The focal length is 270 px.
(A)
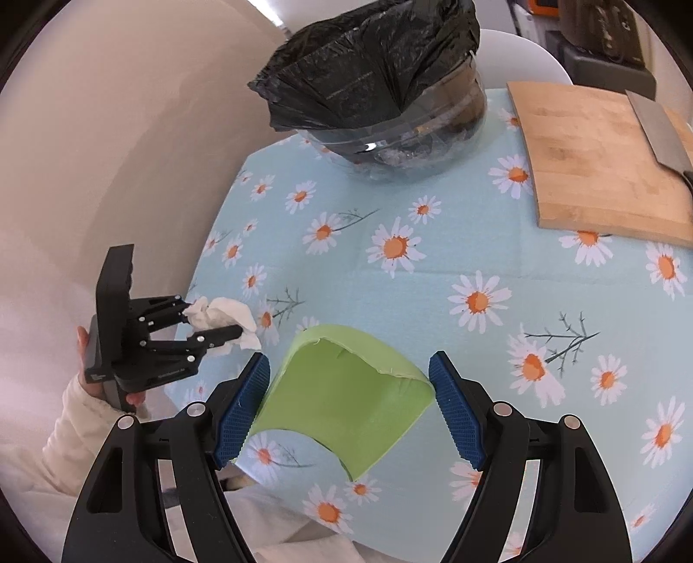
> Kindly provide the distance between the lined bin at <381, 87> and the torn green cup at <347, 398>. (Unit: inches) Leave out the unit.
8.4
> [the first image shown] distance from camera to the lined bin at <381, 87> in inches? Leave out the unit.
6.3
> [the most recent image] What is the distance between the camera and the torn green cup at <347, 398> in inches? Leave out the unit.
5.0
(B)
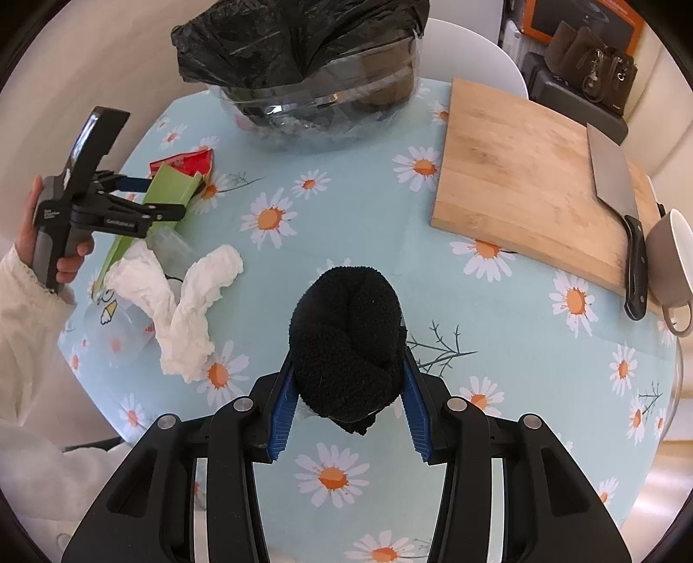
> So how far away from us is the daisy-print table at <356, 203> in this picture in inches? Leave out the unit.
9.3
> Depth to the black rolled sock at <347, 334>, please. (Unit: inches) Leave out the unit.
4.1
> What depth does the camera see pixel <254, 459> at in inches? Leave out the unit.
2.4
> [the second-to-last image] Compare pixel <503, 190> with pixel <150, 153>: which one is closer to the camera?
pixel <503, 190>
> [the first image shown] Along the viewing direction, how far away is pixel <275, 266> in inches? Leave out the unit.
14.4
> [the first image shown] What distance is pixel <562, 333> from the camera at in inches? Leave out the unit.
6.4
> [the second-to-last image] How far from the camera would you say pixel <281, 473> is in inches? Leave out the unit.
9.7
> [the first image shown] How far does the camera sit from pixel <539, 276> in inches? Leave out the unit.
7.3
